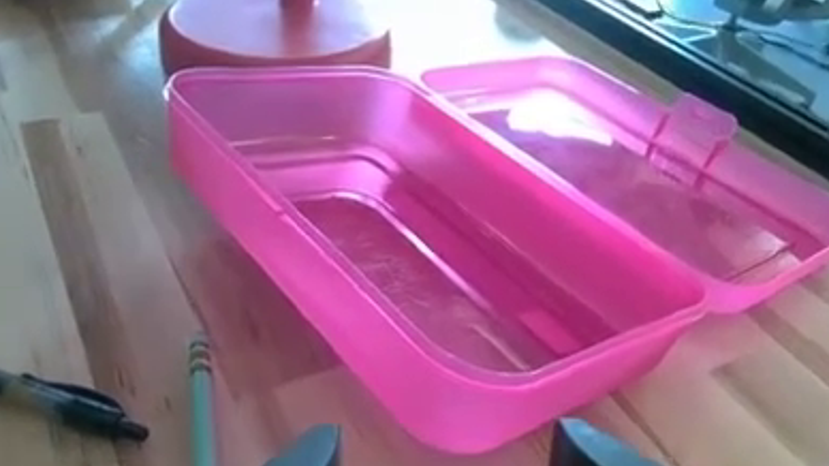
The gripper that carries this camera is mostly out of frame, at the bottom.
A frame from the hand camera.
How long is a straight line from the fingertips to the black pen at (77, 405) (centimetres)? Write numbers in words.
=> Seventeen centimetres.
